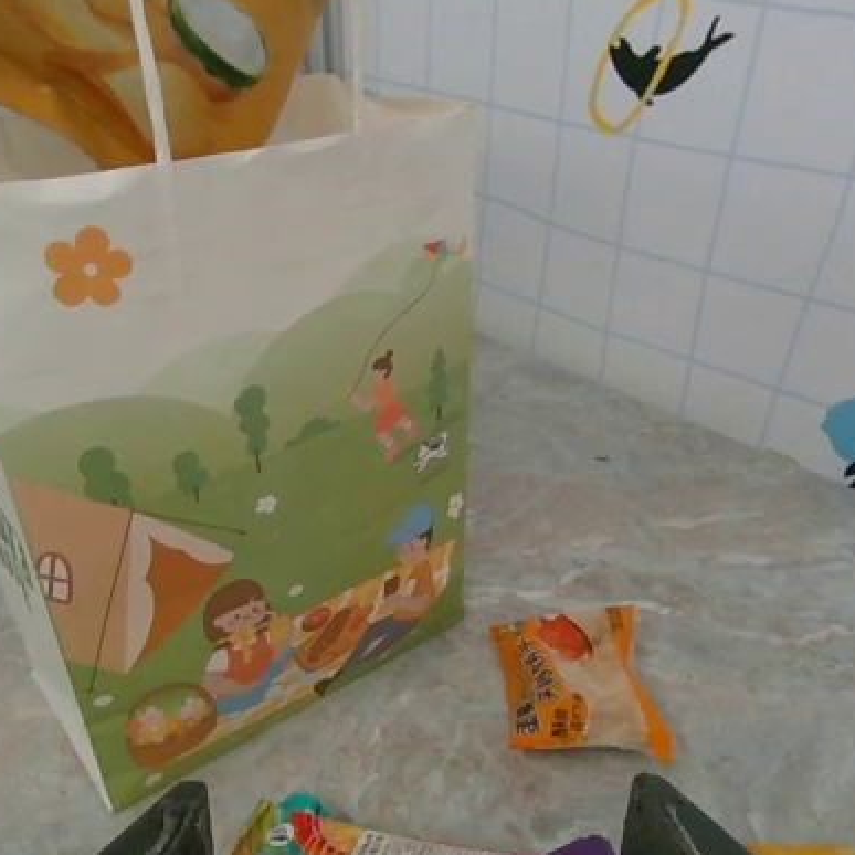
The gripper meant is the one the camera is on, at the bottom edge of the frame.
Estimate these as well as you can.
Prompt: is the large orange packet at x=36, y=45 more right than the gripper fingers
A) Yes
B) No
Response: B

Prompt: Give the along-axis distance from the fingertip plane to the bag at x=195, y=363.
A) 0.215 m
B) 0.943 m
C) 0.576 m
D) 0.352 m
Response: A

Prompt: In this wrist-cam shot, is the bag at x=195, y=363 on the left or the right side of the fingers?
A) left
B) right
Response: A

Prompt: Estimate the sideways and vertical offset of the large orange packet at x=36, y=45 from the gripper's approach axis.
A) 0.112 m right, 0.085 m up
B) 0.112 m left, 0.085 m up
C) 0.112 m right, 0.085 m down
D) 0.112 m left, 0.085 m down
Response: B

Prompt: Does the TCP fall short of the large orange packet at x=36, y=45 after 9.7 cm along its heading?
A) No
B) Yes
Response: B

